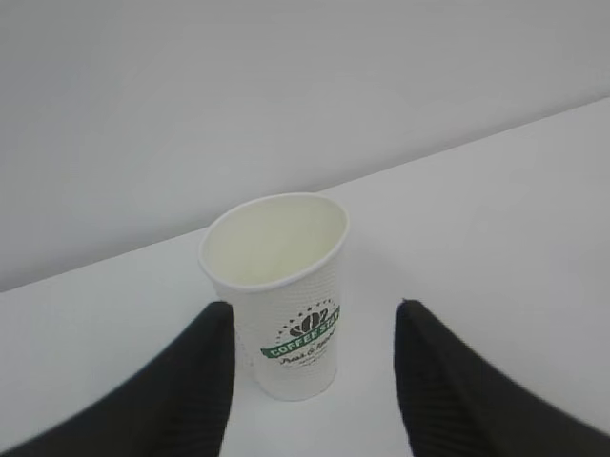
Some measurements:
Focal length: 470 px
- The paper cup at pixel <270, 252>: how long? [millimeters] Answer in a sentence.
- Based on the photo, the length of the paper cup at pixel <270, 252> is estimated at 125 mm.
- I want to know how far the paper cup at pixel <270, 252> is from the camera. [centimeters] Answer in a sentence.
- Looking through the camera, the paper cup at pixel <270, 252> is about 32.1 cm away.
